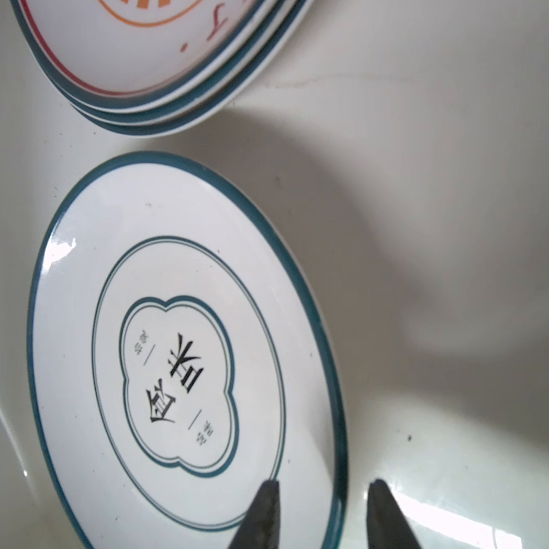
how far ahead along the gripper direction is the flower-outline plate located at (176,369)
Answer in inches. Digits only.
2.2
Operator check: the flower-outline plate located at (176,369) left or right of TCP?
left
